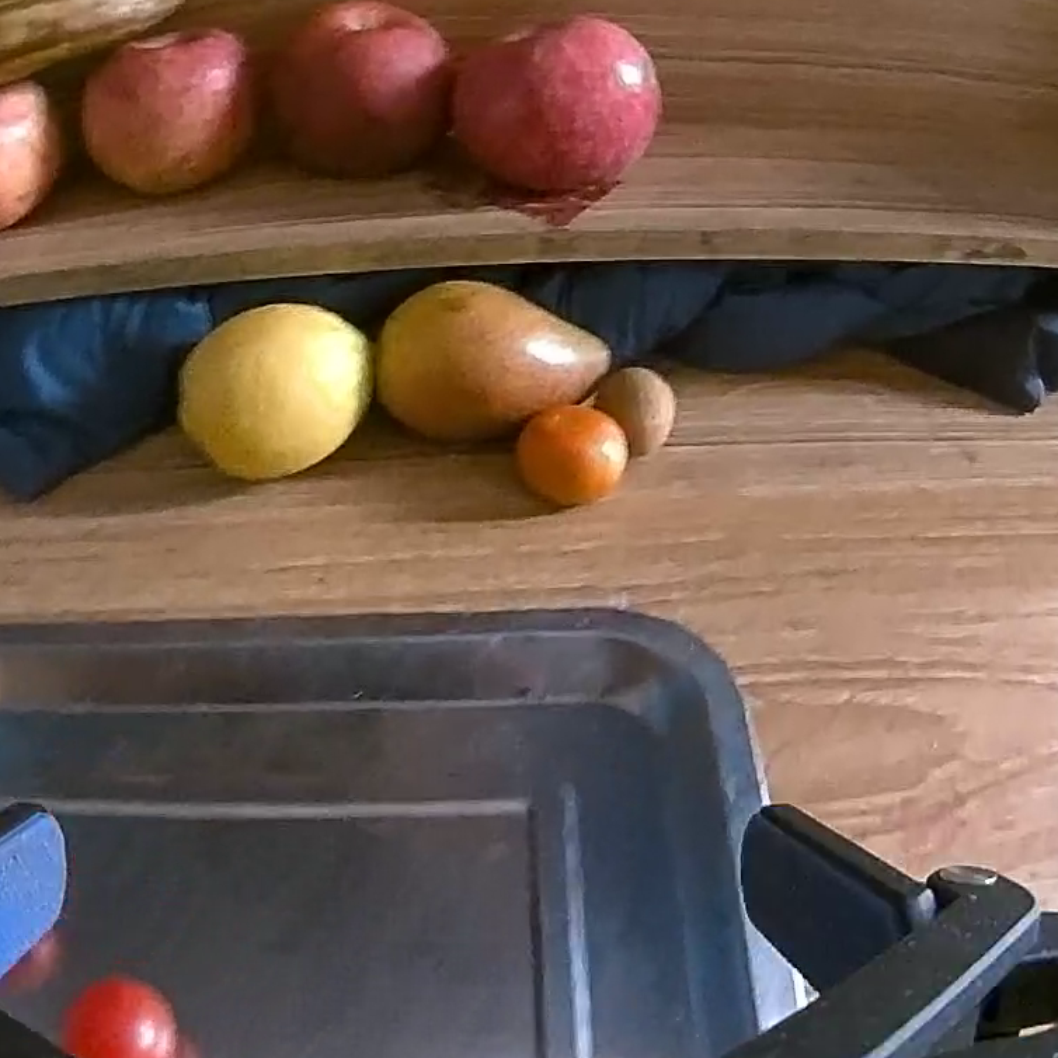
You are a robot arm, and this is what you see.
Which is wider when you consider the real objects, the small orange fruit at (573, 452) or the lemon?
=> The lemon.
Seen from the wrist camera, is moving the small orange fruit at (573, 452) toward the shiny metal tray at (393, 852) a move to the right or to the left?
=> Left.
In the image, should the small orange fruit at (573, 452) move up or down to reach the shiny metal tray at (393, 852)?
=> Down.
